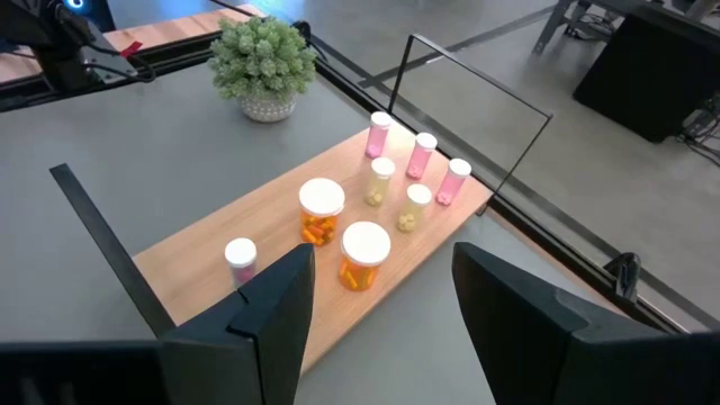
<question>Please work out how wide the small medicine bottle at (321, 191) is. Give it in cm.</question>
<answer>3.8cm</answer>
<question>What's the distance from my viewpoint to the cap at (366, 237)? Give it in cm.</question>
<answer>34.0cm</answer>
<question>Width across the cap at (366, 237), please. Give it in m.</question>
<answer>0.044m</answer>
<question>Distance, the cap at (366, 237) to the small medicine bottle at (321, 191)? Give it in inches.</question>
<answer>2.6in</answer>
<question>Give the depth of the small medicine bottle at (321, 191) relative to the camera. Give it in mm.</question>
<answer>361mm</answer>
